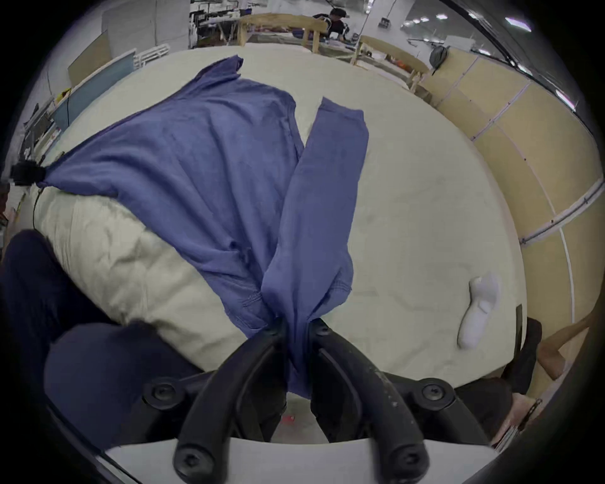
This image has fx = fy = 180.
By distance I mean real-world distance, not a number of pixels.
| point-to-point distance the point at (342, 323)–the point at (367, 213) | 12.5 centimetres. |
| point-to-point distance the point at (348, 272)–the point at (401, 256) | 7.7 centimetres. |
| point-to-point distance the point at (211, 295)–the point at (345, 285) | 12.1 centimetres. |
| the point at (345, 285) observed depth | 15.9 centimetres. |
